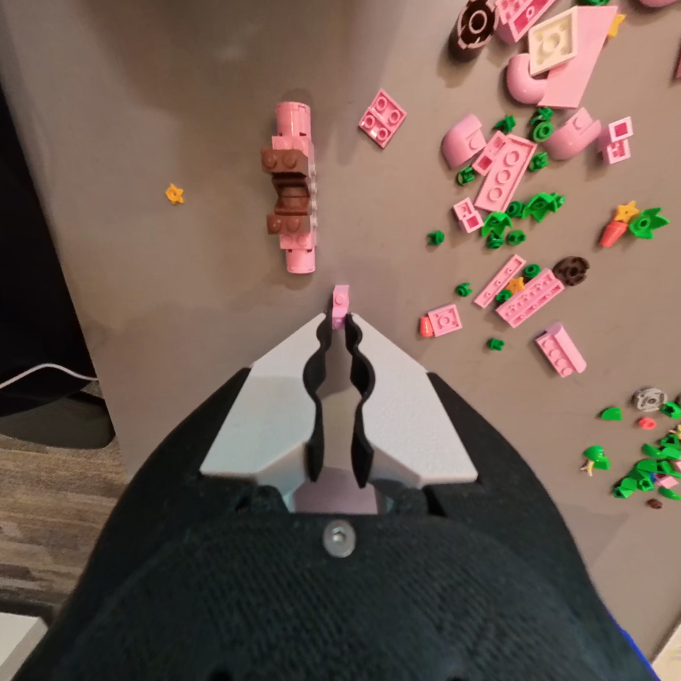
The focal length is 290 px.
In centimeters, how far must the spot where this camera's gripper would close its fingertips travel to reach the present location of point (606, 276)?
14.9

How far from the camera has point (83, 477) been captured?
4.411 feet

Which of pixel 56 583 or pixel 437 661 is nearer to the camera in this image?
pixel 437 661

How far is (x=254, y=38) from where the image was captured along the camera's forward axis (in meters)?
0.129

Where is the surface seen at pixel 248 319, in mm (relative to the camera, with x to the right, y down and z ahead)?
(-60, -14, 186)

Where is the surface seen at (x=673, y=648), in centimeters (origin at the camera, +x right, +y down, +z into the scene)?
(34.3, 31.8, 29.4)

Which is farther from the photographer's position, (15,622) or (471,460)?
(15,622)

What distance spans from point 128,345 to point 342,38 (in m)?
0.216

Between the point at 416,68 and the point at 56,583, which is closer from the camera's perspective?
the point at 416,68

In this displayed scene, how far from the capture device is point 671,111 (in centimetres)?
12.8

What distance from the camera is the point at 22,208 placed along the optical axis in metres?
0.159

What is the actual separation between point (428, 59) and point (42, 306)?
25.0cm

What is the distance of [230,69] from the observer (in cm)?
13.4

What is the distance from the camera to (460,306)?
0.562 ft

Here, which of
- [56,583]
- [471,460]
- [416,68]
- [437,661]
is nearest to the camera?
[437,661]

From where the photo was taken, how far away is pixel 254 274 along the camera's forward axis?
6.82 inches

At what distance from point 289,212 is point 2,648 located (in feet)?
10.573

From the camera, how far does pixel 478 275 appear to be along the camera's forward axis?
0.535 feet

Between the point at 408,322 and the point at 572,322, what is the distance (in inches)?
3.76

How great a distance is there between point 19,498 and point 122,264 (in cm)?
213.6

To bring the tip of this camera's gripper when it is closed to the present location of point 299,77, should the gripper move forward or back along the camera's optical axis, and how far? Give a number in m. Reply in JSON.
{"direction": "back", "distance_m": 0.019}

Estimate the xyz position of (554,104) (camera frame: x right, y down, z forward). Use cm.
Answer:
(9.4, -10.4, 12.6)

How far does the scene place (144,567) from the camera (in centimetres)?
4.7

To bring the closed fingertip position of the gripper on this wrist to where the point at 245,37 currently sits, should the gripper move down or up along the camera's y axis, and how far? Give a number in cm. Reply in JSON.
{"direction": "up", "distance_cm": 12.2}

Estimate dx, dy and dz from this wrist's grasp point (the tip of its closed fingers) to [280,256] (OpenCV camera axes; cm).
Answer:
(-3.5, -3.5, 1.5)

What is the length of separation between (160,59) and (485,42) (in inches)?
5.71

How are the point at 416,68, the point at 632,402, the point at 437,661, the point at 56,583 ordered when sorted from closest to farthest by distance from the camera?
the point at 437,661 → the point at 416,68 → the point at 632,402 → the point at 56,583
